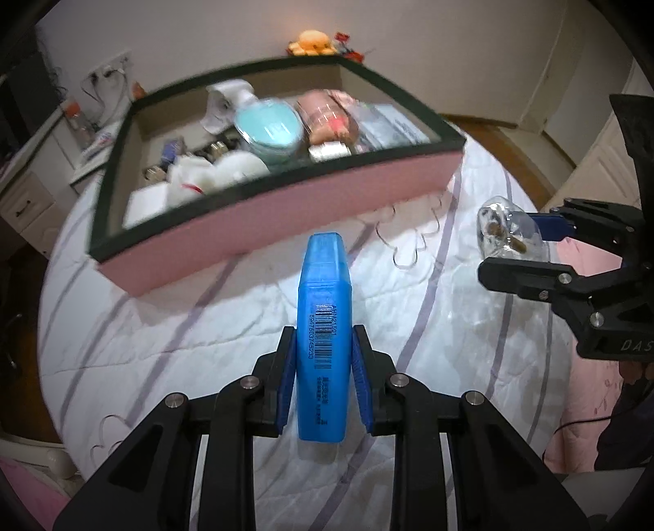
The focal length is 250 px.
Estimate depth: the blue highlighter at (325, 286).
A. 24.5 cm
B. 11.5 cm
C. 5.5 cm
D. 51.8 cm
B.
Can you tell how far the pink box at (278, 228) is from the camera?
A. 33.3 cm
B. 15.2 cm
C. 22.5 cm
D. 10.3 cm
B.
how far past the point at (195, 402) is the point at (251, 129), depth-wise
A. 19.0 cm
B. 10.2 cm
B.
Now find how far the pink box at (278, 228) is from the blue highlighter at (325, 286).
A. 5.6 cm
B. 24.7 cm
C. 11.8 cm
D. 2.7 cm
A.
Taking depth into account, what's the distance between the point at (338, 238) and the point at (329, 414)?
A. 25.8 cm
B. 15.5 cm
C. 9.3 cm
C.
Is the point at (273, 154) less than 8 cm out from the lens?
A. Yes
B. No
B.
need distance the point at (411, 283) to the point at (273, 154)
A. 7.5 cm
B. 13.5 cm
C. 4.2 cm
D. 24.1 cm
B.
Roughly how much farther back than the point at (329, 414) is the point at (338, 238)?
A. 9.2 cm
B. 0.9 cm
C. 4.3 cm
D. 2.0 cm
C.
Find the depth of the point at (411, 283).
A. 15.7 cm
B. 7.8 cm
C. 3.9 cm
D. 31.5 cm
A.
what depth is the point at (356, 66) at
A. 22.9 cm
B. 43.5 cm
A.
